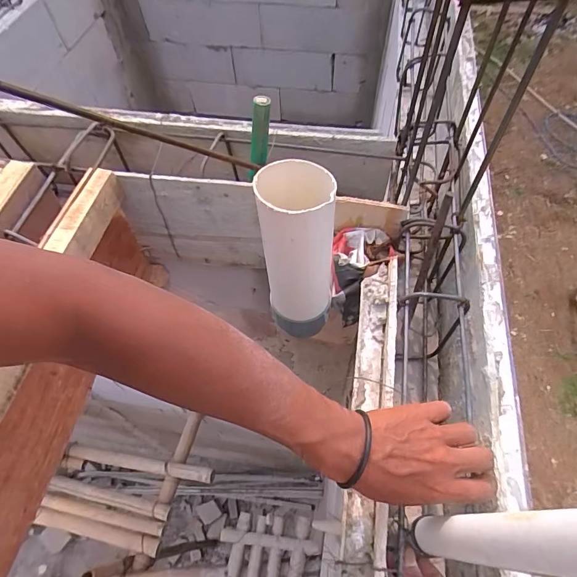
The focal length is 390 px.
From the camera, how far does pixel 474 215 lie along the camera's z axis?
0.572 m

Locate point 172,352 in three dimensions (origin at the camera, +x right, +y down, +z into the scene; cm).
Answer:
(-7.3, 4.0, 24.7)

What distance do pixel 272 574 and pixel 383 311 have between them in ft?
5.268

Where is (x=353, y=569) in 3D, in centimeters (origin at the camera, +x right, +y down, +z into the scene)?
(6.0, 26.1, 36.4)

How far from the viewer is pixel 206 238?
71.2cm

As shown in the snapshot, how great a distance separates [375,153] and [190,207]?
1.062 ft

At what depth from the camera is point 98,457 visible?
1.925 metres

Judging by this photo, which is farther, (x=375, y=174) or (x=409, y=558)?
(x=375, y=174)

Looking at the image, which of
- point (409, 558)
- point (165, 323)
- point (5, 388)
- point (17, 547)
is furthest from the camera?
point (17, 547)

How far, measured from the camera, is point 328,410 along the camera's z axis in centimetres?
31.0

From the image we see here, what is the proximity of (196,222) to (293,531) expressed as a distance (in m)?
1.514

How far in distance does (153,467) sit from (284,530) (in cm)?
67.1

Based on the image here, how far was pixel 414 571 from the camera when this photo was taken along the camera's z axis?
36.7 centimetres

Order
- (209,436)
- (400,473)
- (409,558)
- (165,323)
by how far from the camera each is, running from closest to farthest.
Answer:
(165,323) → (400,473) → (409,558) → (209,436)

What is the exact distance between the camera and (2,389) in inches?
17.70

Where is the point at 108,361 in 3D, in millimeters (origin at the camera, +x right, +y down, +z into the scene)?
(-111, 45, 242)

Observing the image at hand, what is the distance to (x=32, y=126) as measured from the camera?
73.1 cm

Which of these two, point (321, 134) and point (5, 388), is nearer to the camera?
point (5, 388)

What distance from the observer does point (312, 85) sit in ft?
6.862

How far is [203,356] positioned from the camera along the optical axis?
255 millimetres

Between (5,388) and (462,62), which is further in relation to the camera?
(462,62)

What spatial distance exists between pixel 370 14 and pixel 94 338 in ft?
6.711

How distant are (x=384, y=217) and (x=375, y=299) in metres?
0.137
